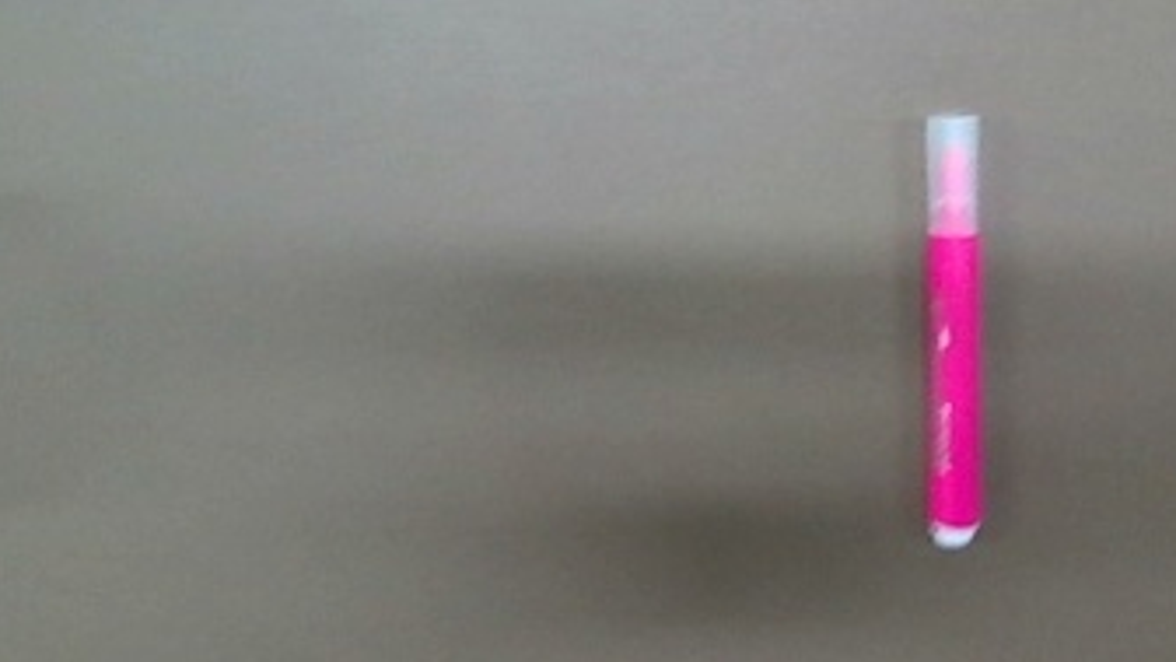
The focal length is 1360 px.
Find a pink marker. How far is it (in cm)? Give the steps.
Position in the image: (957, 250)
Endpoints: (950, 113), (954, 548)
Apparent size = sqrt((954 - 950)^2 + (548 - 113)^2) = 435 px
True size ≈ 13.3 cm
Distance = focal length * true size / apparent size = 1360 * 13.3 / 435 = 41.6 cm
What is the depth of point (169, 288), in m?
0.386
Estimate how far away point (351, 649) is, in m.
0.411
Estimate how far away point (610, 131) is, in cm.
39.3
